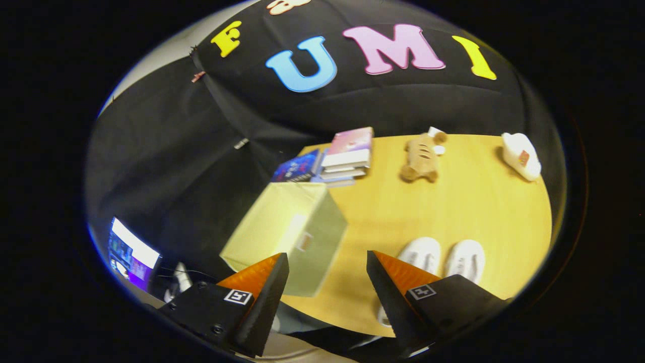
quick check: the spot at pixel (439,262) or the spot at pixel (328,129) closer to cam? Pretty sure it's the spot at pixel (439,262).
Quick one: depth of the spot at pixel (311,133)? Around 34.8 in.
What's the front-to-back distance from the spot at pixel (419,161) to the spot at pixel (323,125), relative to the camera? My estimate is 15.5 in.
